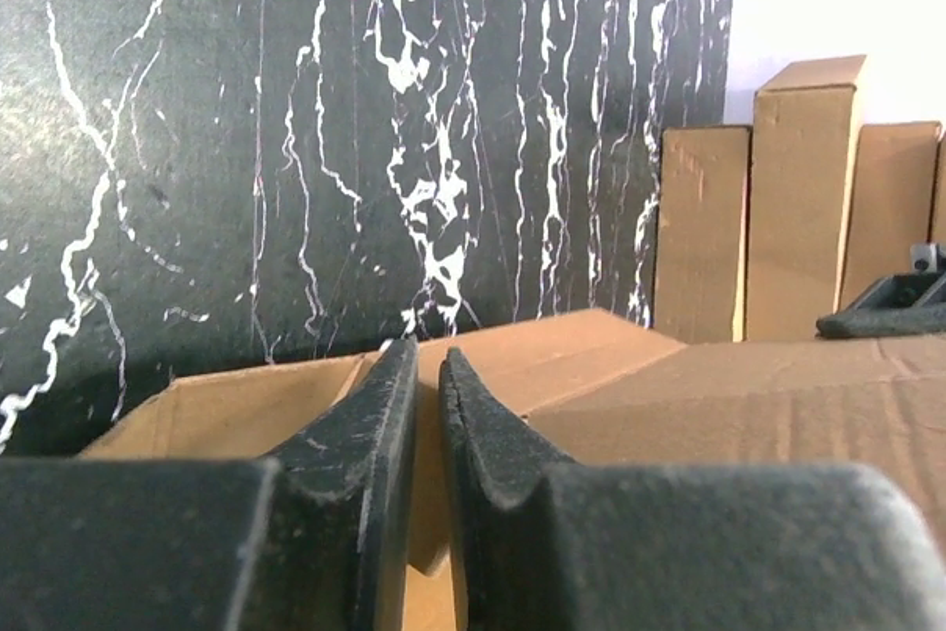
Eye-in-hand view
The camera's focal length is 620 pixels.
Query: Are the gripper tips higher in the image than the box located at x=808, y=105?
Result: No.
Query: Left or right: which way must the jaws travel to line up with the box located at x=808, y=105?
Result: Right.
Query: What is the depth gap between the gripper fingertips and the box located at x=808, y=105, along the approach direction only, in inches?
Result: 11.1 in.
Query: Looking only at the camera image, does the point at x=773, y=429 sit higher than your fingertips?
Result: No.
